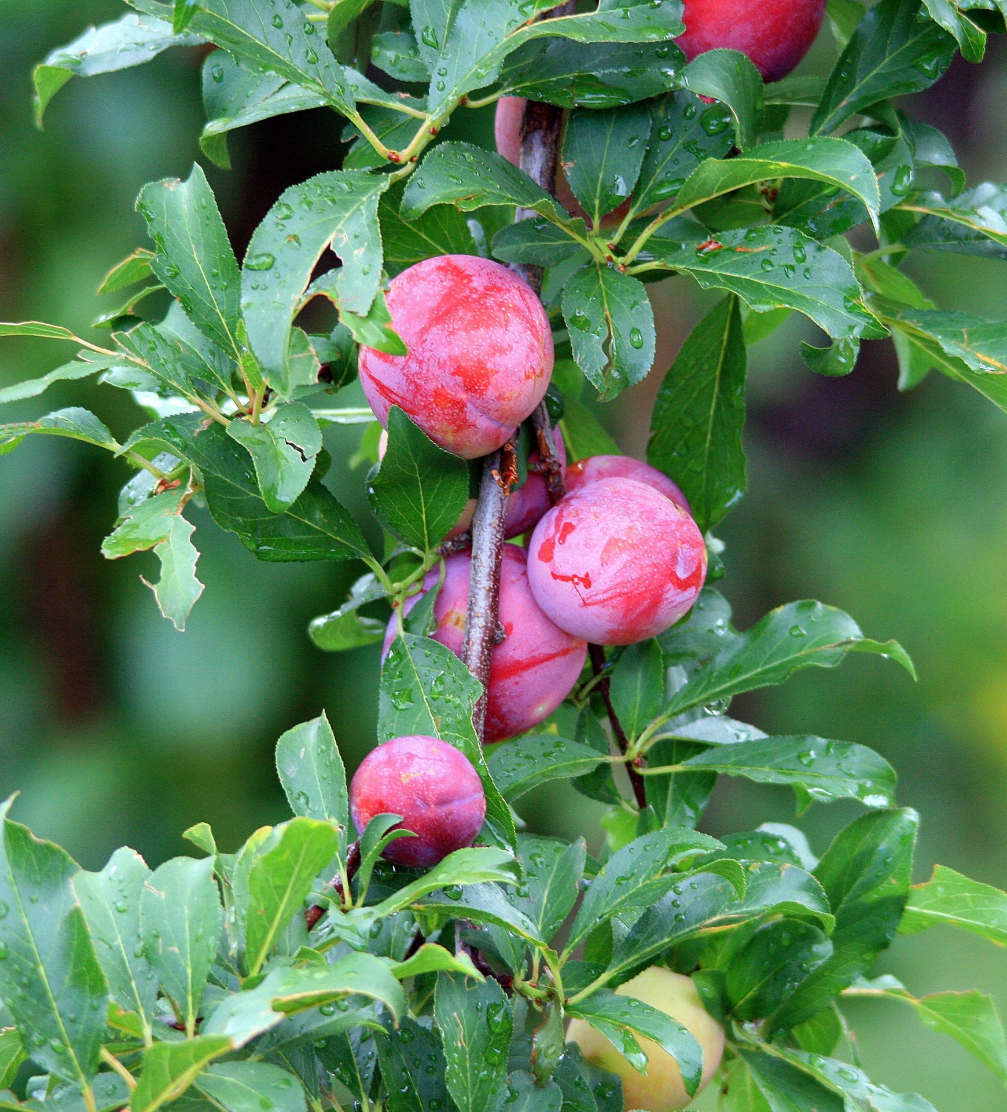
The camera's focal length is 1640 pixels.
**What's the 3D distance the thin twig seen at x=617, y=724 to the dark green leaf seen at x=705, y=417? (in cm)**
Around 8.3 cm.

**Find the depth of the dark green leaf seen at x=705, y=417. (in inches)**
Around 16.8 in.

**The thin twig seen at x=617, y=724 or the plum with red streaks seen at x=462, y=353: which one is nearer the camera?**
The plum with red streaks.

